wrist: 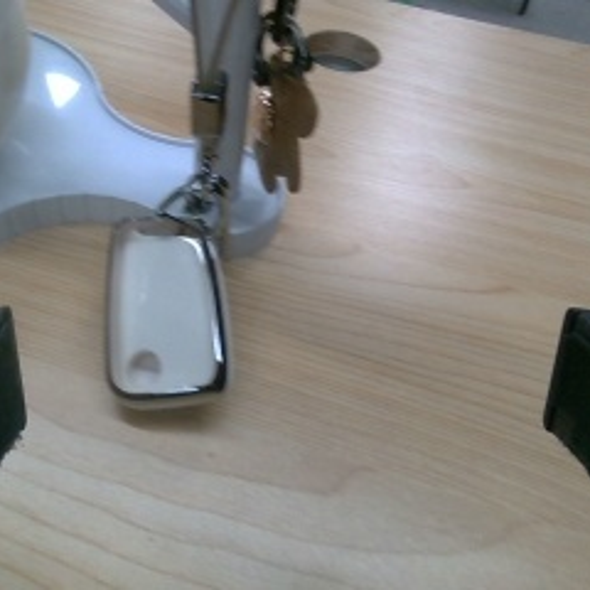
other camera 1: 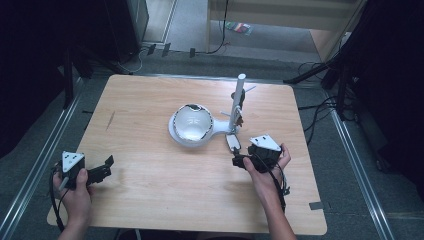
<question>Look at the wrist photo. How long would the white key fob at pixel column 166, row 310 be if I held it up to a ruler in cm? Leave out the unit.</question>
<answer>6.4</answer>
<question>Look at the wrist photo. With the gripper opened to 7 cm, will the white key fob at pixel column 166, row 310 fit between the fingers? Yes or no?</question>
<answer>Yes.</answer>
